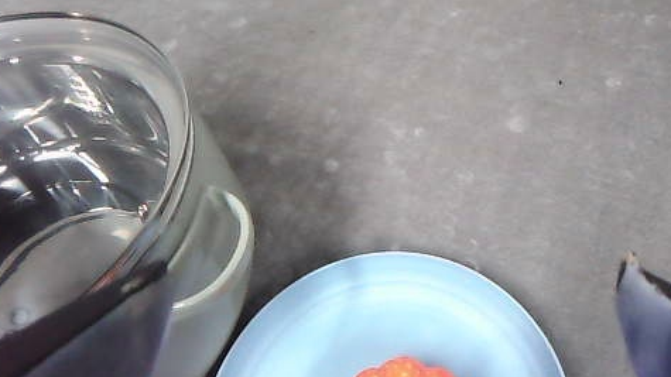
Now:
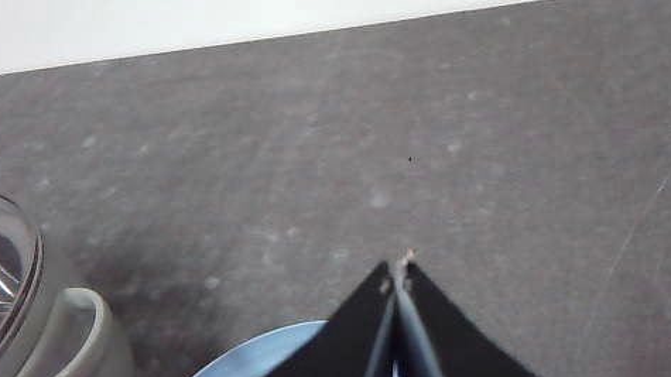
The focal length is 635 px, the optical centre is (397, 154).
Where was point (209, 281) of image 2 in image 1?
[329, 163]
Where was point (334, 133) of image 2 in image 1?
[482, 22]
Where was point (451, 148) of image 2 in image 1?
[609, 83]
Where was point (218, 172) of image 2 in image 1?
[352, 35]
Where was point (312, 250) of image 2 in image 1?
[437, 161]
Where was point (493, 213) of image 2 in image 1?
[639, 181]
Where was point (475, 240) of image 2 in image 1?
[612, 207]
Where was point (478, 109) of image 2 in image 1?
[652, 41]
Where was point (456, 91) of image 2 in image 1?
[632, 8]
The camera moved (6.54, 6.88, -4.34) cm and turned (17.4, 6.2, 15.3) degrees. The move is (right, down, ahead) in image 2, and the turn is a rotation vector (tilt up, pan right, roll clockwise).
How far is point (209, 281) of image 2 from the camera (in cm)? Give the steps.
Match in image 1: (329, 163)
Lens distortion: small
With the camera's turn undone = (329, 163) rotated by (-17.4, -6.2, -15.3) degrees = (285, 392)
Shift in y = 392 − 281 = 111 px
Pixels from centre = 392 − 154 = 238 px
Depth = (focal length × move down − pixels from centre × move ahead) ÷ shift = (635 × 6.88 − 238 × (-4.34)) ÷ 111 = (4368.8 − (-1032.92)) ÷ 111 = 5401.72 ÷ 111 = 48.7 cm
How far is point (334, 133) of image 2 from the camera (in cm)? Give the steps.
Match in image 1: (482, 22)
Lens distortion: small
With the camera's turn undone = (482, 22) rotated by (-17.4, -6.2, -15.3) degrees = (401, 207)
Shift in y = 207 − 133 = 74 px
Pixels from centre = 207 − 154 = 53 px
Depth = (focal length × move down − pixels from centre × move ahead) ÷ shift = (635 × 6.88 − 53 × (-4.34)) ÷ 74 = (4368.8 − (-230.02)) ÷ 74 = 4598.82 ÷ 74 = 62.1 cm
